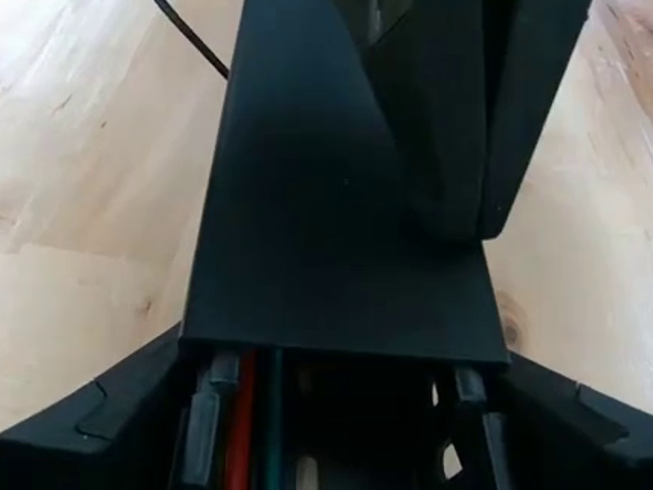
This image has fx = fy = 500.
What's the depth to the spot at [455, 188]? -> About 0.087 metres.
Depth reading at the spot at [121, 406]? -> About 0.063 metres.
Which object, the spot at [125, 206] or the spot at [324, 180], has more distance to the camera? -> The spot at [125, 206].
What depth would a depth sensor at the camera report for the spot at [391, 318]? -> About 0.087 metres.
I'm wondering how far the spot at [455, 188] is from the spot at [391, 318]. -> About 0.025 metres.
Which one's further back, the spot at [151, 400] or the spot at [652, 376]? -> The spot at [652, 376].
